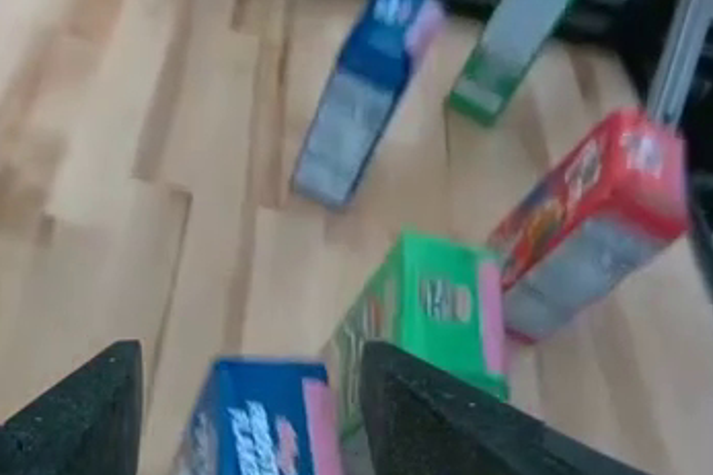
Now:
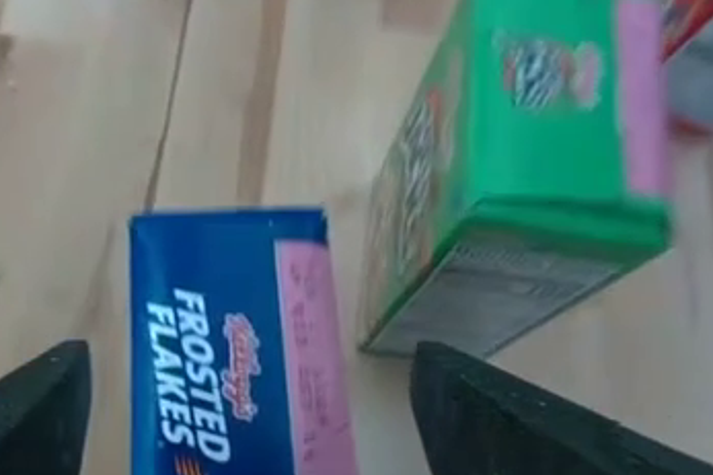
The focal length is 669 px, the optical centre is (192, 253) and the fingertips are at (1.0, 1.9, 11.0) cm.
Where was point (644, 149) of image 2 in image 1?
[493, 348]
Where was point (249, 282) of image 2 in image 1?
[289, 401]
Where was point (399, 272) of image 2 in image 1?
[351, 411]
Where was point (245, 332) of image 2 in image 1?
[288, 430]
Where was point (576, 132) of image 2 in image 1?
[459, 335]
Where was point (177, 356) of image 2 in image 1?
[251, 442]
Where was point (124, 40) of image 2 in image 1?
[140, 230]
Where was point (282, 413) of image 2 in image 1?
out of view
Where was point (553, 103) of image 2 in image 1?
[447, 317]
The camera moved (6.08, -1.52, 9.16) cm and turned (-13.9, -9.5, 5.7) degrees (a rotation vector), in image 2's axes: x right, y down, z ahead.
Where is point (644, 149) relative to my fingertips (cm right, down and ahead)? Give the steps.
Same point in image 1: (493, 348)
Lens distortion: small
With the camera's turn undone = (493, 348) rotated by (13.9, 9.5, -5.7) degrees = (640, 147)
Disparity in x = 640 - 644 = -4 px, too small to triangulate
Depth ≈ 13.8 cm
Right of the camera = (x - centre x) × depth / focal length = (644 - 192) × 13.8 / 669 = 9.3 cm
Down from the camera = (y - centre y) × depth / focal length = (149 - 253) × 13.8 / 669 = -2.1 cm
Offset = (right, down, depth) - fingertips = (9.3, -2.1, 13.8) - (1.0, 1.9, 11.0) = (8.3, -4.0, 2.8) cm
If I closed now, would that point be between the fingertips? no
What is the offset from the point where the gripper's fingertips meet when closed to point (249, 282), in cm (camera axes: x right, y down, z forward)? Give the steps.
Same point in image 1: (289, 401)
Lens distortion: small
With the camera's turn undone = (289, 401) rotated by (13.9, 9.5, -5.7) degrees = (410, 223)
Disparity in x = 410 - 249 = 161 px
Pixels from centre = 410 - 192 = 218 px
Depth = (focal length × move right - pixels from centre × move ahead) / disparity = (669 × 6.08 - 218 × 9.16) / 161 = (4067.52 - 1996.88) / 161 = 2070.64 / 161 = 12.9 cm
Right of the camera = (x - centre x) × depth / focal length = (249 - 192) × 12.9 / 669 = 1.1 cm
Down from the camera = (y - centre y) × depth / focal length = (282 - 253) × 12.9 / 669 = 0.6 cm
Offset = (right, down, depth) - fingertips = (1.1, 0.6, 12.9) - (1.0, 1.9, 11.0) = (0.1, -1.3, 1.9) cm
If I closed now, would that point be between the fingertips? no
